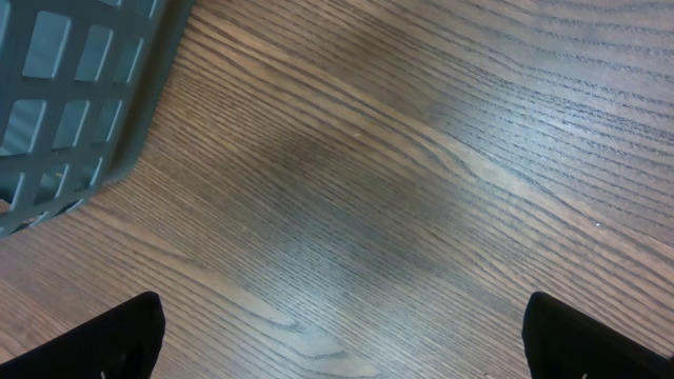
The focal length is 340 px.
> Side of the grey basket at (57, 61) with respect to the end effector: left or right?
Left.
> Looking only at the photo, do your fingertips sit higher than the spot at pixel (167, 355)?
Yes.
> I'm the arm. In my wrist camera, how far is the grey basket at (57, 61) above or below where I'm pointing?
0.059 m up.
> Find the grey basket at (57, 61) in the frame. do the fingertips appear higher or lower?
Lower.
